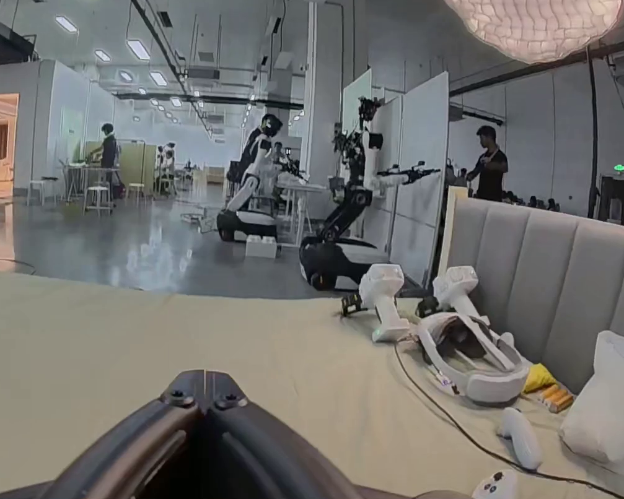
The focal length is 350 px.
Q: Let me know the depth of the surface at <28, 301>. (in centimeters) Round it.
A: 68 centimeters
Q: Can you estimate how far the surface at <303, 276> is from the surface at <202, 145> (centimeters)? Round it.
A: 466 centimeters
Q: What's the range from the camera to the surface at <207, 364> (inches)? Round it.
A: 25 inches
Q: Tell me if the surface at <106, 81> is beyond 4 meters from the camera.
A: yes
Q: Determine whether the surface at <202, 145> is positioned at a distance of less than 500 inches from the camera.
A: yes
